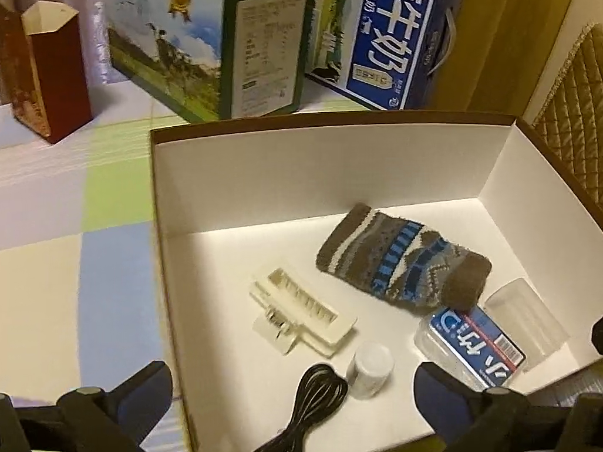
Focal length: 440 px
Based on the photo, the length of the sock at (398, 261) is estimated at fourteen centimetres.
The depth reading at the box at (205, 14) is thirty-seven centimetres.
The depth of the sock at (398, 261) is thirty-six centimetres.
